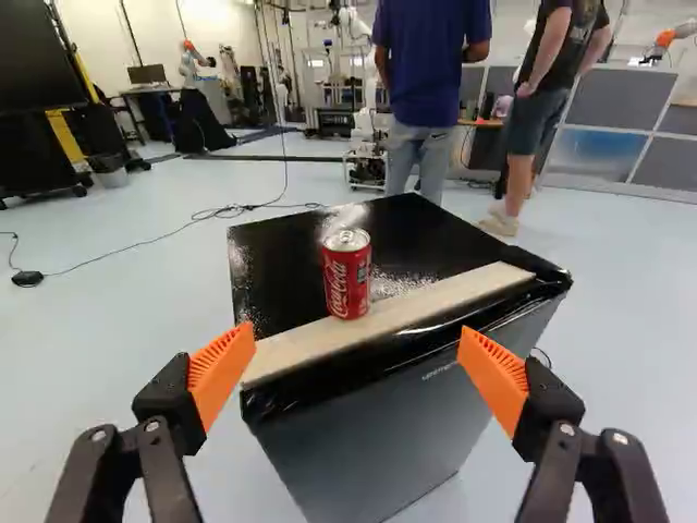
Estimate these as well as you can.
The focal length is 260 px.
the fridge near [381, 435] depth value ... 38.1cm
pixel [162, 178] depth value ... 348.7cm
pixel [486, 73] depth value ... 280.2cm
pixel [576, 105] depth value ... 262.6cm
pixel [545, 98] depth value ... 154.5cm
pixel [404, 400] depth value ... 34.7cm
